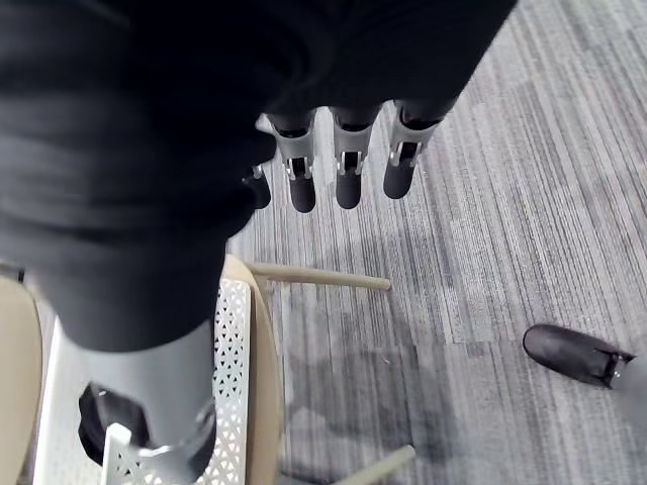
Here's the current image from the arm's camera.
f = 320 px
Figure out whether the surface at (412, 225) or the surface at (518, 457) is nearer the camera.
the surface at (518, 457)
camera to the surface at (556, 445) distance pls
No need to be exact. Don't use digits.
forty-seven centimetres
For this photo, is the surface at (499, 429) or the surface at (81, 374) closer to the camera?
the surface at (81, 374)
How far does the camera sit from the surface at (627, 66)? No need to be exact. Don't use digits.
forty-nine centimetres
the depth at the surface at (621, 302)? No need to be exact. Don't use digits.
forty-five centimetres
